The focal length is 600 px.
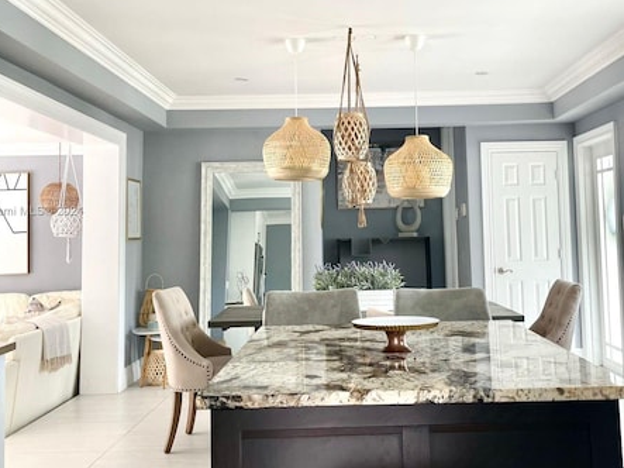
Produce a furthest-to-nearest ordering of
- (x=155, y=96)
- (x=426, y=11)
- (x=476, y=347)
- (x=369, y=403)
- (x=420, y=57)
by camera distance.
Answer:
(x=155, y=96) > (x=420, y=57) > (x=426, y=11) > (x=476, y=347) > (x=369, y=403)

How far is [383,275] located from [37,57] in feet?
9.77

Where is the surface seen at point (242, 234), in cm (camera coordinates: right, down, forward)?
(-66, 0, 594)

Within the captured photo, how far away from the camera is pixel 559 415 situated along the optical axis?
1654mm

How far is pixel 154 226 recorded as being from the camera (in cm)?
597

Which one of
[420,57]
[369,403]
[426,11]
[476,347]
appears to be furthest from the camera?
[420,57]

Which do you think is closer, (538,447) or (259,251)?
(538,447)

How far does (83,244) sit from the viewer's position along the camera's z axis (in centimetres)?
532

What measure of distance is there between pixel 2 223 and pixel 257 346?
571cm

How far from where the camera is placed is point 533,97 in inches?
213

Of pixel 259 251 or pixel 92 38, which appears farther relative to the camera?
pixel 259 251

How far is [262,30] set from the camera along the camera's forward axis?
3.81 m

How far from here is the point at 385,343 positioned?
2.36m

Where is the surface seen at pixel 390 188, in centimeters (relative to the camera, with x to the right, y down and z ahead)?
(45, -26, 339)

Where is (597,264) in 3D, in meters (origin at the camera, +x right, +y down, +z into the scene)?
(2.60, 0.28, 5.34)

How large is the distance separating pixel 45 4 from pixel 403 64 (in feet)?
8.01

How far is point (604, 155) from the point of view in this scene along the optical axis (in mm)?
5176

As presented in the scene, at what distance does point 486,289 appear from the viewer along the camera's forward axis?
222 inches

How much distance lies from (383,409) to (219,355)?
8.05 ft

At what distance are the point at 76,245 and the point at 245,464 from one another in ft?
19.3

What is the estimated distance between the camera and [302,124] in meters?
3.23

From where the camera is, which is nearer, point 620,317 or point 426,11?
point 426,11

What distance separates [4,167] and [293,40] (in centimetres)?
462
